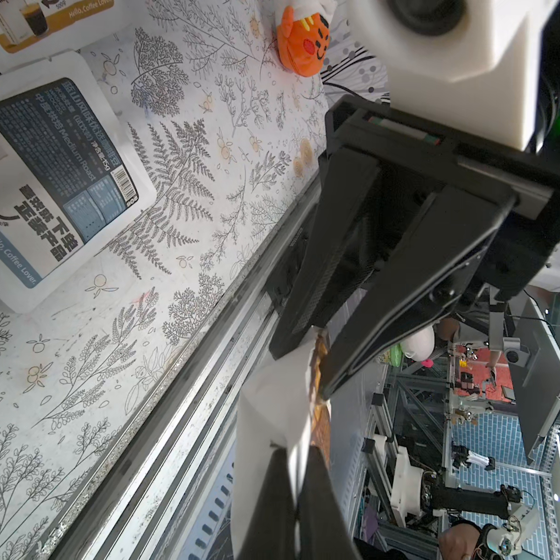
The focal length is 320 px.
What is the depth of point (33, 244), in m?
0.18
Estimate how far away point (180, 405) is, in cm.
28.1
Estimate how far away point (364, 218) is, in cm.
12.6
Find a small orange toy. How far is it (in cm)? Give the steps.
Location: (303, 36)
Opposite edges: (277, 35), (327, 48)
Apparent span = √((327 − 277)² + (48 − 35)²) = 52 px
Real span ≈ 6.7 cm
Distance from the camera = focal length × real span ÷ apparent span = 320 × 6.7 ÷ 52 = 41.2 cm
